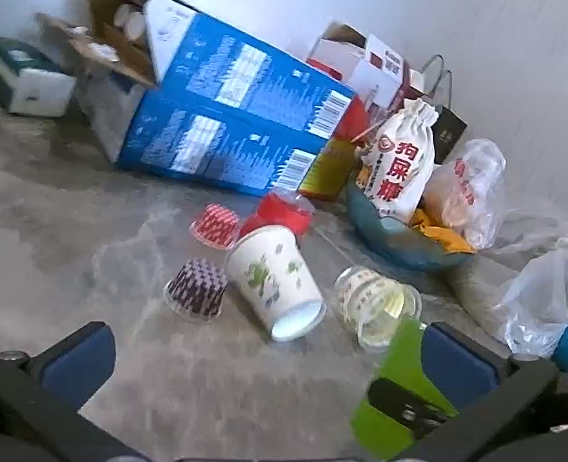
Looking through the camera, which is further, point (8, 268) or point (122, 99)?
point (122, 99)

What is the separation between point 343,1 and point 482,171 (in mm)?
489

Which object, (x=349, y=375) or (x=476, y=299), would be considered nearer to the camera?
(x=349, y=375)

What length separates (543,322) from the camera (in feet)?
2.20

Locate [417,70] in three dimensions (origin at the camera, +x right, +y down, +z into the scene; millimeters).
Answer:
(345, -409, 1160)

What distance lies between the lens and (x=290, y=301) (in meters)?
0.38

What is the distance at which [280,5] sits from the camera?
0.85 m

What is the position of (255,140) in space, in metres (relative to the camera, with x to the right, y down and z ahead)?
(-0.038, -0.121, 0.643)

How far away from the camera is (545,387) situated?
8.0 cm

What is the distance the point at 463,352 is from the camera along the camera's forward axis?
0.11m

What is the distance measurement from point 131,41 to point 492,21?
0.94 metres

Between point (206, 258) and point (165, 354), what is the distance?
0.16m

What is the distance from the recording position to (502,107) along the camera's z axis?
42.28 inches

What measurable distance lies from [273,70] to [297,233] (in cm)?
21.7

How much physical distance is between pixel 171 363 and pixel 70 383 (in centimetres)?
21.8

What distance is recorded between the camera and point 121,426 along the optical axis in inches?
9.70

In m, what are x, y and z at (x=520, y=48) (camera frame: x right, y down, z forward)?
(0.590, -0.444, 1.034)

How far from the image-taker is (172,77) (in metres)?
0.51

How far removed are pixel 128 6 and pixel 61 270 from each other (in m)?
0.46

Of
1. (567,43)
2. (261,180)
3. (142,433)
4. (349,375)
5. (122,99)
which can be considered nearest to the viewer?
(142,433)

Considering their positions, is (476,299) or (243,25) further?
(243,25)

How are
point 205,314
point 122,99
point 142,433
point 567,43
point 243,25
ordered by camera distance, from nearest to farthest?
point 142,433 < point 205,314 < point 122,99 < point 243,25 < point 567,43

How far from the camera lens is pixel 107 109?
56.8 centimetres
